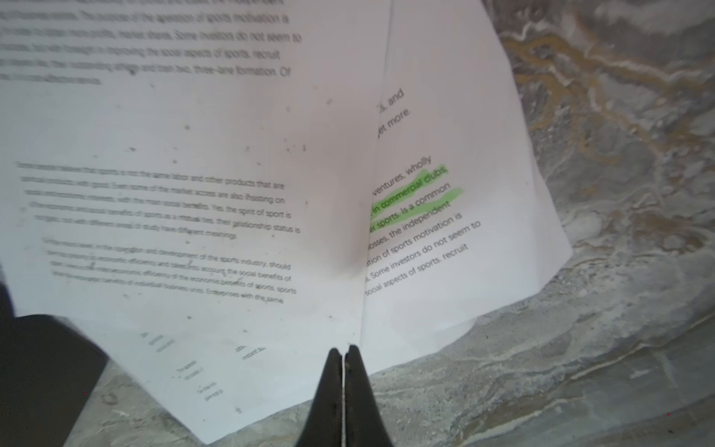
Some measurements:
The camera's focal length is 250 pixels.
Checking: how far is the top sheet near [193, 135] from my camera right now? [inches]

4.4 in

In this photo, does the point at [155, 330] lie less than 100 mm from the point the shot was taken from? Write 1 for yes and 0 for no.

0

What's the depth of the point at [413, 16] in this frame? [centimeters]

9.0 cm

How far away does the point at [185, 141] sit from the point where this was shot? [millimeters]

114 mm

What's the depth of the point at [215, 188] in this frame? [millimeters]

120 mm

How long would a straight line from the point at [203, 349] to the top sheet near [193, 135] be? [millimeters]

119 mm

